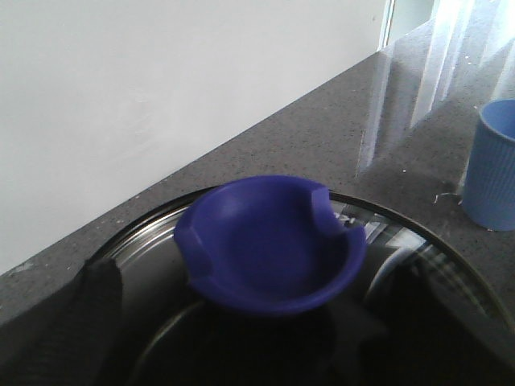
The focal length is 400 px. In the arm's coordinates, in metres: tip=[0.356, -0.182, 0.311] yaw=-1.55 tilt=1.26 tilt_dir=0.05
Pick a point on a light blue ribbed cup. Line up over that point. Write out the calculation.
Light blue ribbed cup: at (488, 189)
Spot straight below the gripper: (257, 297)
Offset right in the image ≈ 0.198 m
Offset up in the image ≈ 0.200 m
Image right, in the arm's axes = (cos(yaw), sin(yaw)) = (cos(-1.55), sin(-1.55)) = (0.021, -1.000)
Image up, in the arm's axes = (-sin(yaw), cos(yaw)) = (1.000, 0.021)
Move = offset right × image right + offset up × image up = 0.198 × (0.021, -1.000) + 0.200 × (1.000, 0.021) = (0.204, -0.194) m
New position = tip + move = (0.356, -0.182) + (0.204, -0.194) = (0.560, -0.376) m
Length of the move = √(0.204² + (-0.194)²) = 0.282 m
Lined up before the move (within 0.02 m)? 0.282 ≥ 0.02, so no
